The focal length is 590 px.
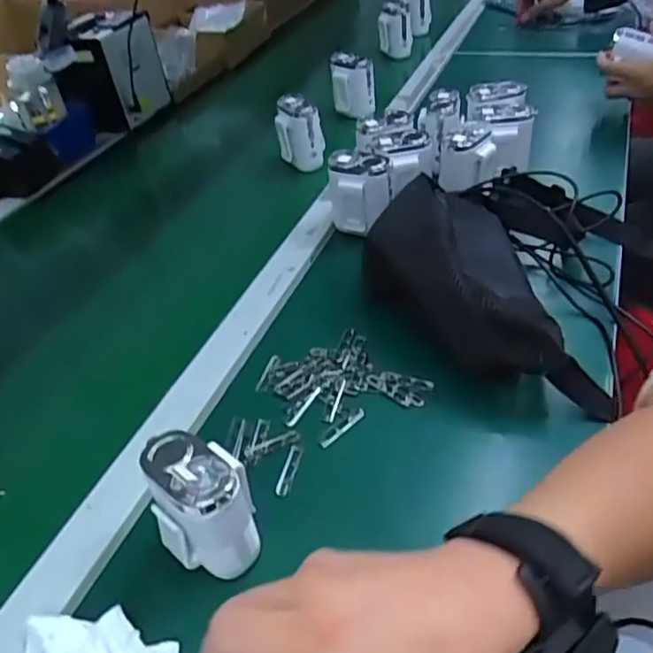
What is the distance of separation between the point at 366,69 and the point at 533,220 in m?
0.439

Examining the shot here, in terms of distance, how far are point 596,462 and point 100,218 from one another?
34.04 inches

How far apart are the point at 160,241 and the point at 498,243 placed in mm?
680

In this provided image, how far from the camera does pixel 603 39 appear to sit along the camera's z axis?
1.171 meters

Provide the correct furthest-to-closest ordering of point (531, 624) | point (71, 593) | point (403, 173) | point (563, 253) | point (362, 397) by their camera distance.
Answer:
point (403, 173), point (563, 253), point (362, 397), point (71, 593), point (531, 624)

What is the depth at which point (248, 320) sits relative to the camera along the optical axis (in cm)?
57.4

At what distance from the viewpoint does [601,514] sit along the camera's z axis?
1.000ft

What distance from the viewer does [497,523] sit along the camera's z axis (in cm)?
27.8

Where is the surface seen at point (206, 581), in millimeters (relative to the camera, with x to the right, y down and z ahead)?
(-75, 159, 371)

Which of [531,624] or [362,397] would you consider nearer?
[531,624]

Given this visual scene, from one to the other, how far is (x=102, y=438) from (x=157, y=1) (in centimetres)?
98.4

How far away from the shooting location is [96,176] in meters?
0.952

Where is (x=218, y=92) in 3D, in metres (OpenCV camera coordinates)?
(-0.208, -0.450, 1.141)

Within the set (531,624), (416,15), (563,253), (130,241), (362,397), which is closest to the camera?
(531,624)

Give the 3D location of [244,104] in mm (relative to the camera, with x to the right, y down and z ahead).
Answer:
(-165, -446, 1193)

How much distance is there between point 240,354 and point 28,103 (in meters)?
0.575

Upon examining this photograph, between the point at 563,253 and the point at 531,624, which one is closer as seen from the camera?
the point at 531,624

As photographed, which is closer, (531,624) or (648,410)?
(531,624)

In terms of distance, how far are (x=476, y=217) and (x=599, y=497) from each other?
30.7cm

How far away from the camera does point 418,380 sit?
0.482m

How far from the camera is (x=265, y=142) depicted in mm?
1237

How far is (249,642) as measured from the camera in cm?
24.0

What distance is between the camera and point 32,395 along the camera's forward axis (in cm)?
62.6
